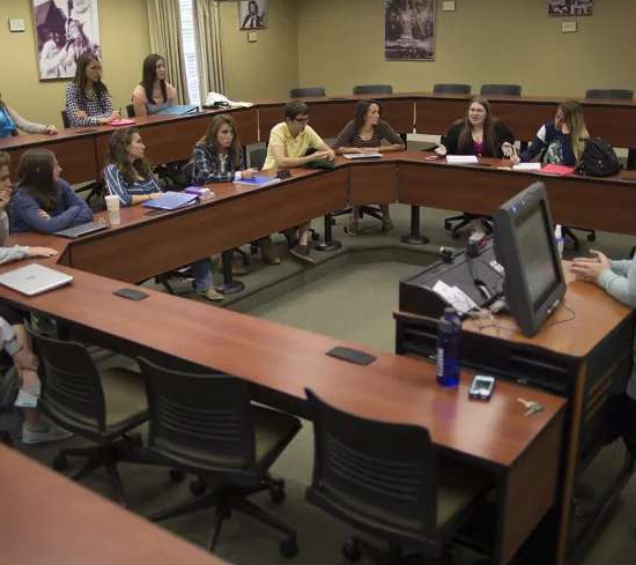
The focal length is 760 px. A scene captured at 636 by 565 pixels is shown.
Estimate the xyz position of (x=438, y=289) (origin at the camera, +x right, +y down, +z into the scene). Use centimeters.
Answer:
(42, 2, 266)

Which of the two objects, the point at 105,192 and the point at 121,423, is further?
the point at 105,192

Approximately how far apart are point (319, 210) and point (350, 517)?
151 inches

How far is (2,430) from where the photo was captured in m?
3.36

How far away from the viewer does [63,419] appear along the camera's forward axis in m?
2.87

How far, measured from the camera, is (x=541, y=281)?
2.68m

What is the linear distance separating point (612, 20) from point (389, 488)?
28.3 feet

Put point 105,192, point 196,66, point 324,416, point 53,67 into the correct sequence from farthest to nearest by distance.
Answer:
point 196,66, point 53,67, point 105,192, point 324,416

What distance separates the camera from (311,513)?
3.03 metres

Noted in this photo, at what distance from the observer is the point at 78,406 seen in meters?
2.81

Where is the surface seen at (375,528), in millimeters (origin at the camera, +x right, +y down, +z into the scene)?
(166, 717, 2204)

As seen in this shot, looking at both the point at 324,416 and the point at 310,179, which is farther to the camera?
the point at 310,179

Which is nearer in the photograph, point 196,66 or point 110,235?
point 110,235

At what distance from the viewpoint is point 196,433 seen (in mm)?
2571

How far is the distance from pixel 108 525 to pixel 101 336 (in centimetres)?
181

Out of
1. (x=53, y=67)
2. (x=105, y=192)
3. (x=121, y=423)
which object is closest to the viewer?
(x=121, y=423)

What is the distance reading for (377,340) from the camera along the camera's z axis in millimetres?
4741

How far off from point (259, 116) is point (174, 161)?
47.5 inches

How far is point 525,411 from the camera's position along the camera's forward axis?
2.32 metres

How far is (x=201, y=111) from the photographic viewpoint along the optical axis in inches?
292

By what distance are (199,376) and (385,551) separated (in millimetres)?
858

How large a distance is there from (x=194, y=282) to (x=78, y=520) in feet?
12.8

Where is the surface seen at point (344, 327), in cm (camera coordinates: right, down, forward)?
(17, 30, 497)
